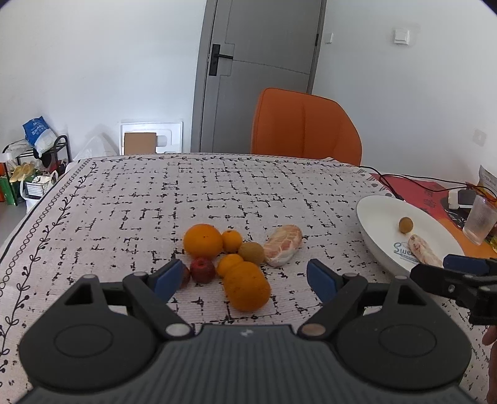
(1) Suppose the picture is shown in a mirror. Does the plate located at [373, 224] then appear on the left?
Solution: yes
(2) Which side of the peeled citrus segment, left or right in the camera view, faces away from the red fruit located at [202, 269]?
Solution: right
